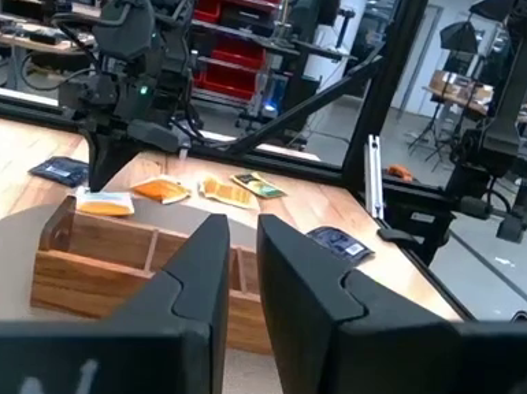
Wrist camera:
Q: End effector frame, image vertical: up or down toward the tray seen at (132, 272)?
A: down
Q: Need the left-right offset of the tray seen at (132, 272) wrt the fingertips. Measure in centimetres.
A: 6.5 cm to the left
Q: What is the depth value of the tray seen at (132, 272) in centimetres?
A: about 33.6 cm
